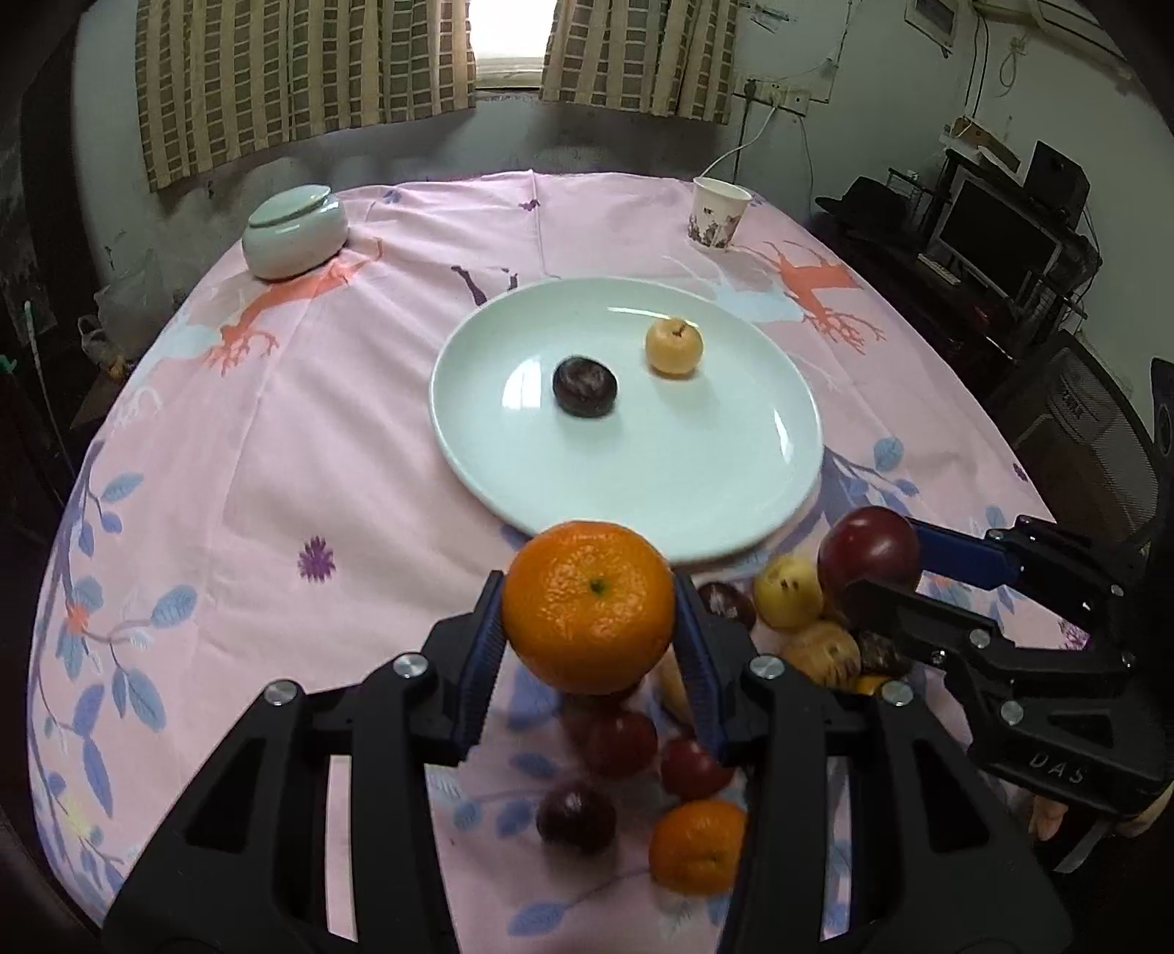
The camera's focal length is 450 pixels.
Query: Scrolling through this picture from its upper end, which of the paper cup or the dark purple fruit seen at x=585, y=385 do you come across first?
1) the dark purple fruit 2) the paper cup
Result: 2)
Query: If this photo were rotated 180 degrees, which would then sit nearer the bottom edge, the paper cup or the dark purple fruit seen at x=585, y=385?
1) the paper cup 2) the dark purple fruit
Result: 1)
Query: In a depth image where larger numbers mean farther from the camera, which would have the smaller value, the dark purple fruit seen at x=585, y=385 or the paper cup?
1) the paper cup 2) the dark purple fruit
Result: 2)
